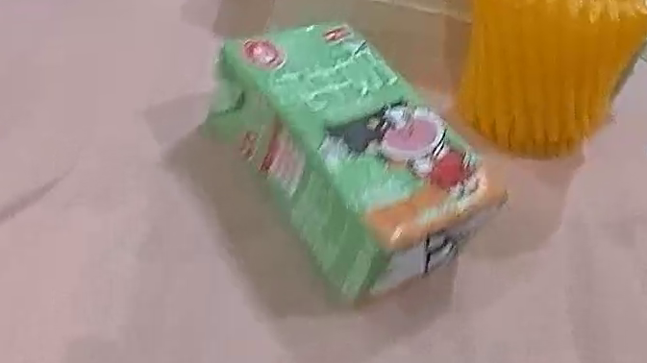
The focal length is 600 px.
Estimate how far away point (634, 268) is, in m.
0.20
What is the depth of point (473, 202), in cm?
15.7
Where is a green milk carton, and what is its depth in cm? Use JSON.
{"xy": [369, 172], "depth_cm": 15.1}
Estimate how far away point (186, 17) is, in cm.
22.1
